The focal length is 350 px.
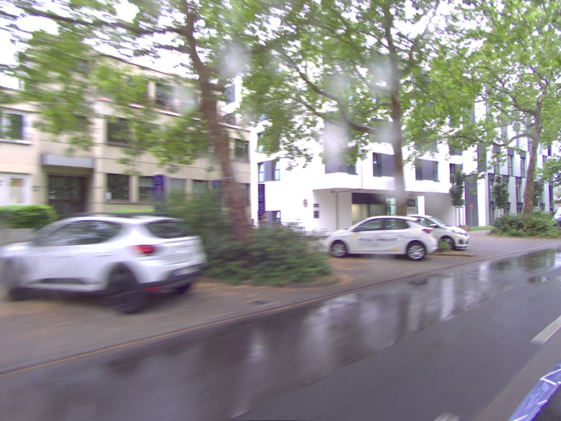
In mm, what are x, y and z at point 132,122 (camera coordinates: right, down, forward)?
(-4681, -2654, 10847)

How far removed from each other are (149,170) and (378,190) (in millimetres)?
24492

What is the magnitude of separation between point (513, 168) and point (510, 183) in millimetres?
13037

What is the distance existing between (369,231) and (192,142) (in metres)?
7.20

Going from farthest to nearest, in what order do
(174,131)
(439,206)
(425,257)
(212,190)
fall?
(439,206), (174,131), (425,257), (212,190)

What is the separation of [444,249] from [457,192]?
25371 millimetres

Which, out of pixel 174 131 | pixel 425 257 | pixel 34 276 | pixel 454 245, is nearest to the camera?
pixel 34 276

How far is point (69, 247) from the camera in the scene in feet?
19.4

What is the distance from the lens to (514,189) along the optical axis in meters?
47.4

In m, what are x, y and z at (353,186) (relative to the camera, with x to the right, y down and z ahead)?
(6.19, -1.97, 29.69)

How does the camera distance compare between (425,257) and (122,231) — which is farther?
(425,257)

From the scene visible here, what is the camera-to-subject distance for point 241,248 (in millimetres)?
8197

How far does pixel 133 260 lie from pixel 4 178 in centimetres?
1393

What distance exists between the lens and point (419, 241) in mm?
11730

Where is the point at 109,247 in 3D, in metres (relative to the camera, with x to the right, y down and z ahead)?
(-2.80, 0.59, 5.64)

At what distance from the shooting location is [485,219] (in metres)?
43.6

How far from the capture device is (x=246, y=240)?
848 centimetres

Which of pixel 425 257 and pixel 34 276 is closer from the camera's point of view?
pixel 34 276

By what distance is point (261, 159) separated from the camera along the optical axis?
35.7m

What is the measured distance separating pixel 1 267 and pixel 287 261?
548 centimetres

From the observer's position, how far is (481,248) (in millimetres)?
15235

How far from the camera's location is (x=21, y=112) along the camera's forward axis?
15543 mm

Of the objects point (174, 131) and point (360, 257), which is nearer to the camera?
point (360, 257)
